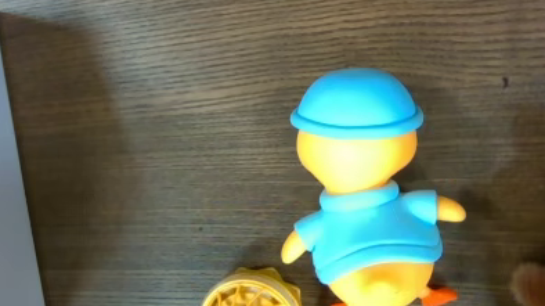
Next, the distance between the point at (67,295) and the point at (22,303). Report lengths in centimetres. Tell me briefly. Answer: 2.3 centimeters
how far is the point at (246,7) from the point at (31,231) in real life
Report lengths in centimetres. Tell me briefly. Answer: Somewhere around 17.6 centimeters.
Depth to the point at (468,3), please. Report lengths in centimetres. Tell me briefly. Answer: Roughly 20.7 centimeters from the viewpoint.
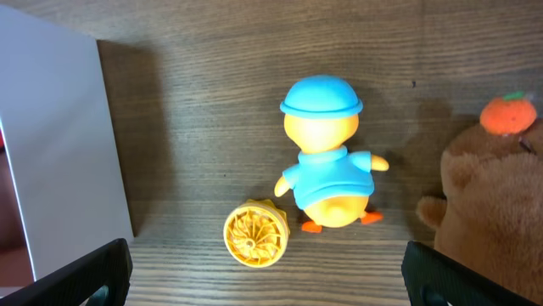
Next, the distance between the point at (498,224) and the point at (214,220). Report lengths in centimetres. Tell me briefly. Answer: 19.8 centimeters
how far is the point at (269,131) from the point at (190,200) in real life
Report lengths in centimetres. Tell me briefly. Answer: Somewhere around 9.5 centimeters.
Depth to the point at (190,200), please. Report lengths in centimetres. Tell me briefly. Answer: Roughly 24.6 centimeters from the viewpoint.
